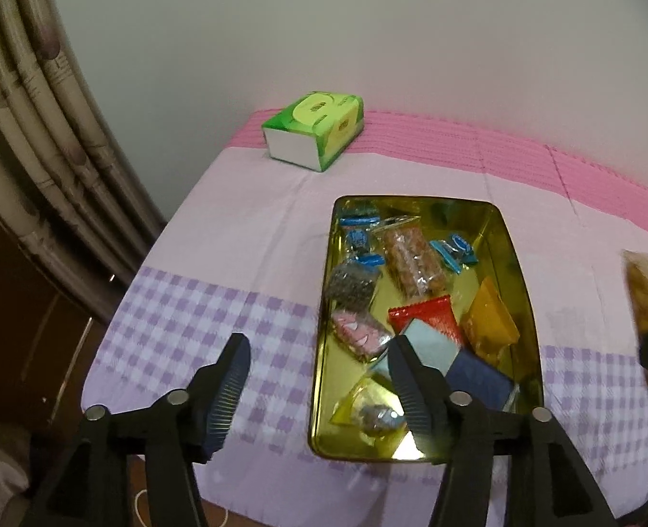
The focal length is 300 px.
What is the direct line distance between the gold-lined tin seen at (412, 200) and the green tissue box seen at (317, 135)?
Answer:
The direct distance between the gold-lined tin seen at (412, 200) and the green tissue box seen at (317, 135) works out to 151 mm.
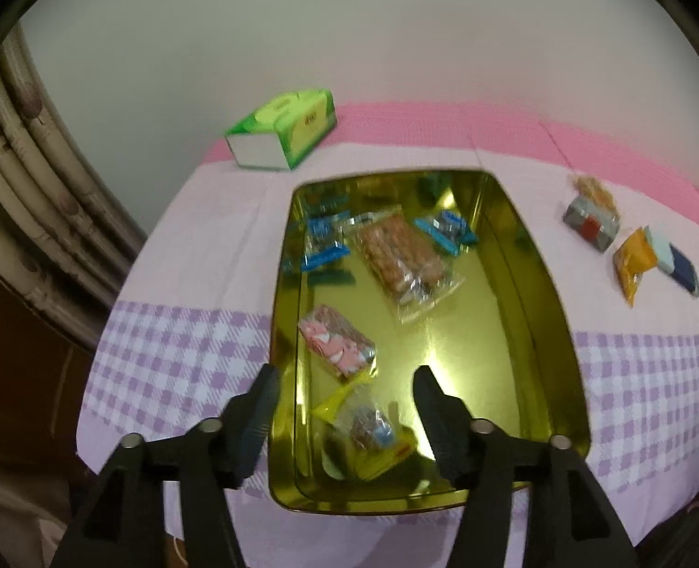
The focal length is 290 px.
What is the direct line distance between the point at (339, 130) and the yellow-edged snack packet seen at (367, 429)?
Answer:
The direct distance between the point at (339, 130) and the yellow-edged snack packet seen at (367, 429) works out to 383 mm.
